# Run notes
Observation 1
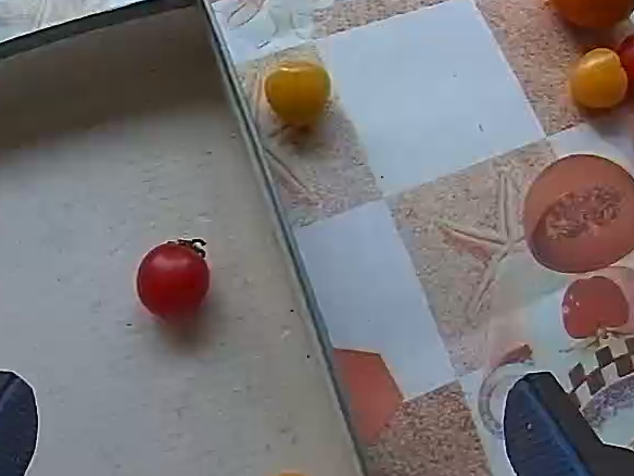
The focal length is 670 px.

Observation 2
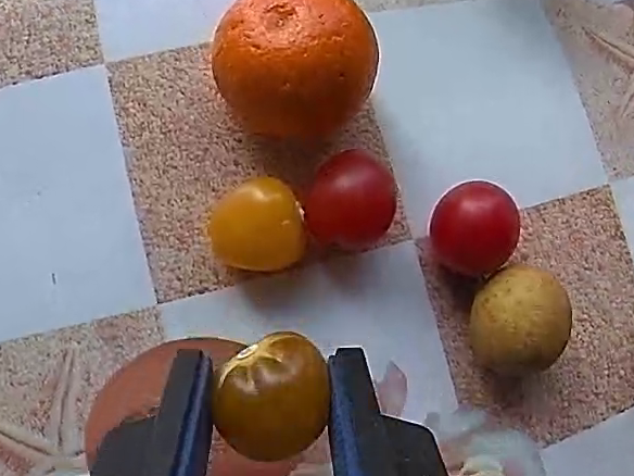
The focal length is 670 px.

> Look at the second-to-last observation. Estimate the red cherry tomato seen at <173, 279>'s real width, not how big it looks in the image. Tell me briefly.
Maybe 0.9 inches.
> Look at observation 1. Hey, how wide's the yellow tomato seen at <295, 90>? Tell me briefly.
Around 0.9 inches, I'd say.
